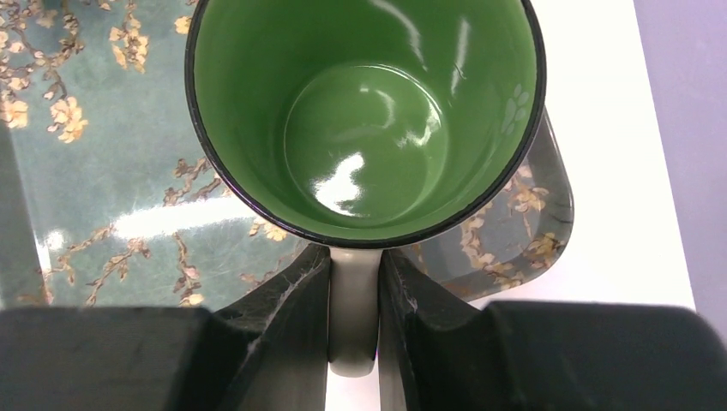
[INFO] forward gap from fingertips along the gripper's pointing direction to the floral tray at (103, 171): 2.5 inches
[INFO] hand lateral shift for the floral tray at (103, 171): 5.6 inches left
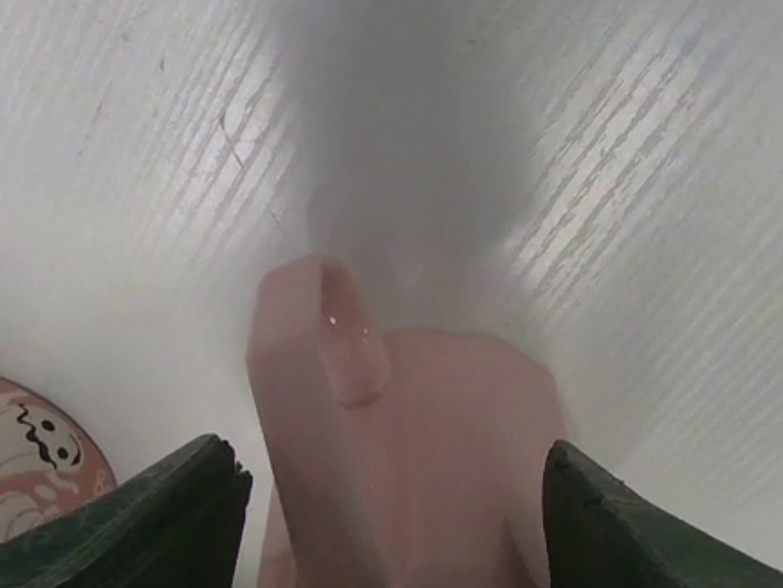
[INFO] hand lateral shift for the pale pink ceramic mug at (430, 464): 0.3 inches right
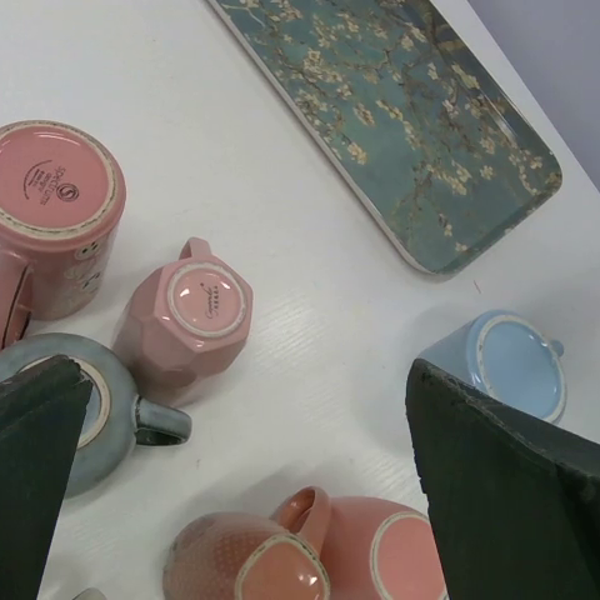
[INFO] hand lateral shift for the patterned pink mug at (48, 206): 4.5 inches left
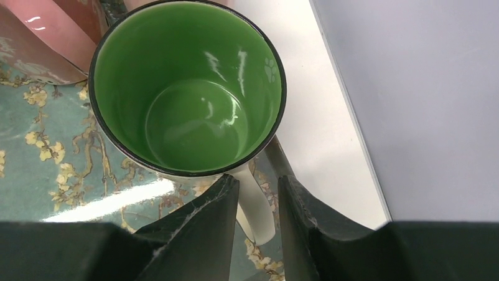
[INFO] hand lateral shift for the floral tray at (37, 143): 7.3 inches left
